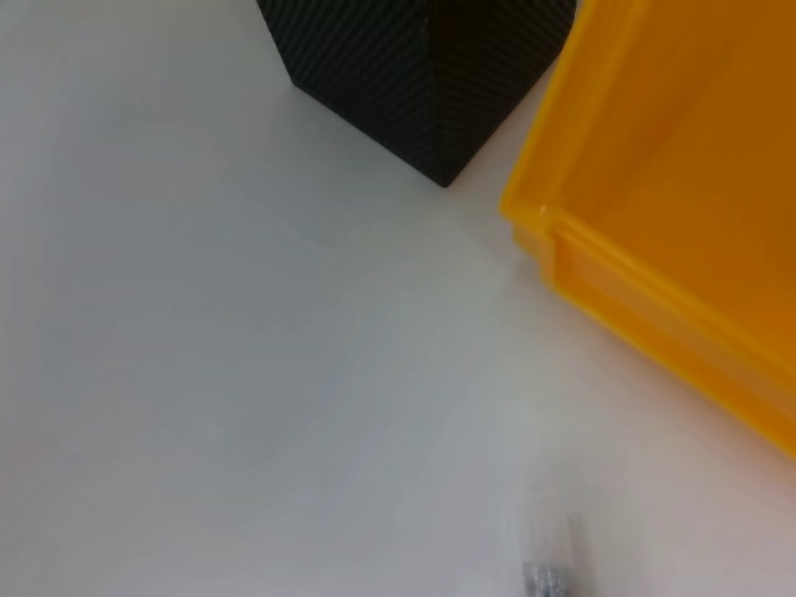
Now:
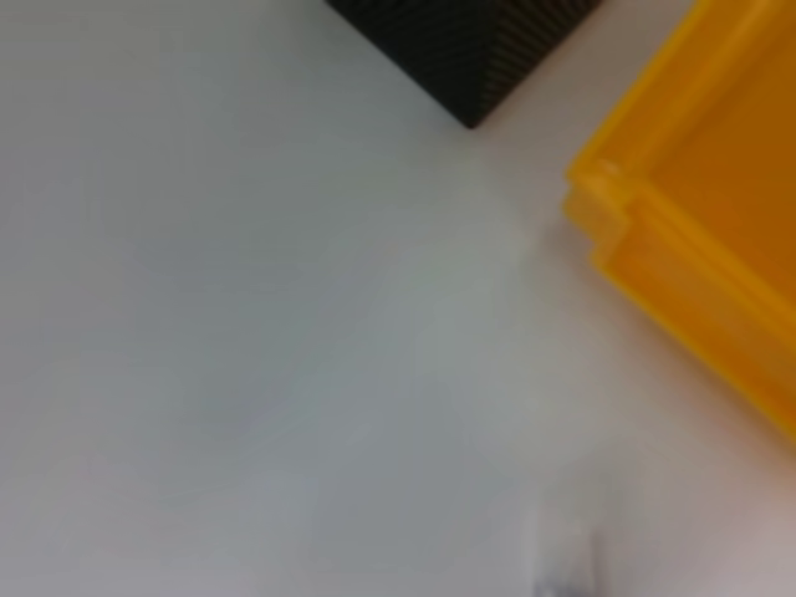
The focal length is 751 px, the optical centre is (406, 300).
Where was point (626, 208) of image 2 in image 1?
[549, 231]
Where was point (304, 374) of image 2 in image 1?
[316, 404]
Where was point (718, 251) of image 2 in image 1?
[626, 259]
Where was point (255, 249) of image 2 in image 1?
[270, 302]
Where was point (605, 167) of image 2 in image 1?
[527, 200]
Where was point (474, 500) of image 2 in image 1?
[468, 501]
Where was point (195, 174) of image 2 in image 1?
[219, 246]
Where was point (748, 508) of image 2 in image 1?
[712, 492]
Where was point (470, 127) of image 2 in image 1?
[443, 187]
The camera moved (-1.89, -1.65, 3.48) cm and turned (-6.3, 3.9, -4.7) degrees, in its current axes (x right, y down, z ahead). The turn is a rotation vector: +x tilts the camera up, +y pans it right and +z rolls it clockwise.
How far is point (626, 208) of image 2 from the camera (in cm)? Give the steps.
In image 1: (549, 231)
Lens distortion: small
Corrected for the turn = (549, 231) rotated by (6.3, -3.9, 4.7) degrees = (507, 158)
Parallax in x = 507 - 626 = -119 px
Pixels from centre = 507 - 406 = 101 px
Depth = (focal length · move right - pixels from centre · move ahead) / parallax = (751 · (-1.89) - 101 · 3.48) / (-119) = (-1419.39 - 351.48) / (-119) = -1770.87 / (-119) = 14.9 cm
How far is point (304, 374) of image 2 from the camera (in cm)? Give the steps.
In image 1: (316, 404)
Lens distortion: small
Corrected for the turn = (316, 404) rotated by (6.3, -3.9, 4.7) degrees = (260, 312)
Parallax in y = 312 - 374 = -62 px
Pixels from centre = 312 - 300 = 12 px
Depth = (focal length · move down - pixels from centre · move ahead) / parallax = (751 · (-1.65) - 12 · 3.48) / (-62) = (-1239.15 - 41.76) / (-62) = -1280.91 / (-62) = 20.7 cm
